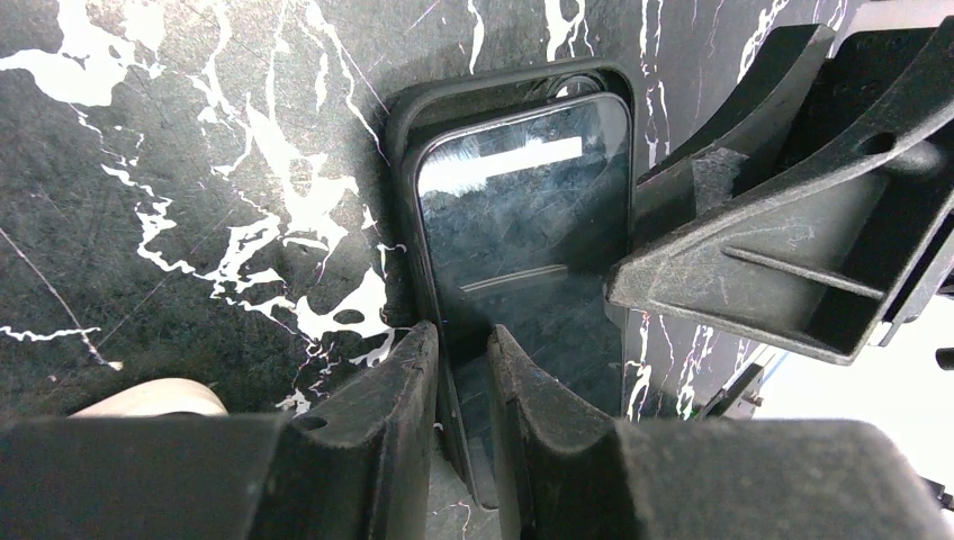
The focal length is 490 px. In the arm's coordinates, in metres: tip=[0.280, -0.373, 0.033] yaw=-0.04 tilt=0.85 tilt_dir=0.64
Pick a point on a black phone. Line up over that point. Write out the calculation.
Black phone: pixel (514, 177)
Going straight down, the gripper lands at: (460, 332)
Gap right in the image ~ 0.013 m
Gap up in the image ~ 0.047 m
Image right, in the arm's axes = (cos(yaw), sin(yaw)) = (cos(-0.04), sin(-0.04)) = (0.999, -0.040)
Image up, in the arm's axes = (-sin(yaw), cos(yaw)) = (0.040, 0.999)
Move = gap right * image right + gap up * image up = 0.013 * (0.999, -0.040) + 0.047 * (0.040, 0.999) = (0.015, 0.046) m
New position = tip + move = (0.280, -0.373) + (0.015, 0.046) = (0.295, -0.327) m
Length of the move = sqrt(0.015**2 + 0.046**2) = 0.048 m
Lined up before moving (within 0.02 m)? 0.048 >= 0.02, so no
